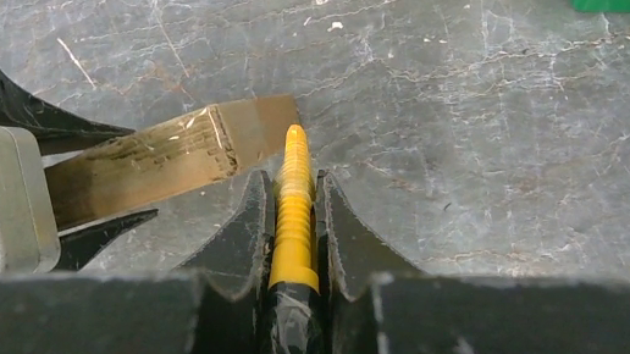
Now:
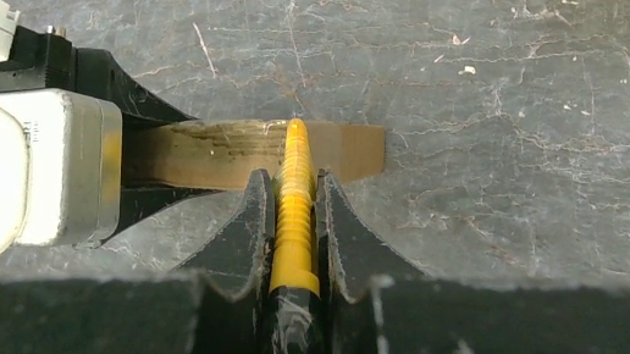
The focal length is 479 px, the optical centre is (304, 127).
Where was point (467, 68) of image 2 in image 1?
[334, 24]
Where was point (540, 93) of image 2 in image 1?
[402, 32]
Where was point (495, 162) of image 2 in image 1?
[377, 105]
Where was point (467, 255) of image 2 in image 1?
[373, 194]
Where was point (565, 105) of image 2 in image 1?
[425, 38]
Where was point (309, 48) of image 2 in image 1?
[183, 38]
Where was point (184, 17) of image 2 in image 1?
[46, 34]
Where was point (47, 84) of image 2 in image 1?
moved
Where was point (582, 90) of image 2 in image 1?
[436, 22]
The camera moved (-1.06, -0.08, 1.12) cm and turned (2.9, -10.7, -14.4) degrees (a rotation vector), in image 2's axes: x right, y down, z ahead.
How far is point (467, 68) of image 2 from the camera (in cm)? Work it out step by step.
Match in image 1: (334, 24)
Lens distortion: small
Without the rotation = (334, 24) rotated by (-2.9, 10.7, 14.4) degrees = (447, 68)
Shift in x = 447 − 467 = -20 px
Pixels from centre = 447 − 304 = 143 px
Depth = (focal length × move right − pixels from centre × move ahead) ÷ shift = (479 × (-1.06) − 143 × 1.12) ÷ (-20) = (-507.74 − 160.16) ÷ (-20) = -667.9 ÷ (-20) = 33.4 cm
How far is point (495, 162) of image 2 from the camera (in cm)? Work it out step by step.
Match in image 1: (377, 105)
Lens distortion: small
Without the rotation = (377, 105) rotated by (-2.9, 10.7, 14.4) degrees = (472, 160)
Shift in x = 472 − 495 = -23 px
Pixels from centre = 472 − 304 = 168 px
Depth = (focal length × move right − pixels from centre × move ahead) ÷ shift = (479 × (-1.06) − 168 × 1.12) ÷ (-23) = (-507.74 − 188.16) ÷ (-23) = -695.9 ÷ (-23) = 30.3 cm
